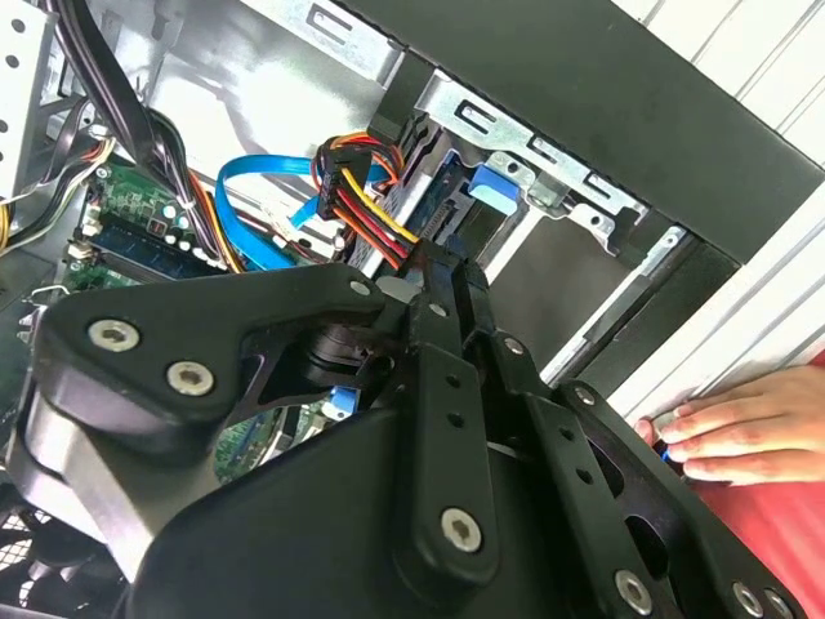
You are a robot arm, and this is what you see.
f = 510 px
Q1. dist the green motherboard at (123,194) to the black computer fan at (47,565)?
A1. ~24.3 cm.

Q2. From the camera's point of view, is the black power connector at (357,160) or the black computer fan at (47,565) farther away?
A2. The black computer fan.

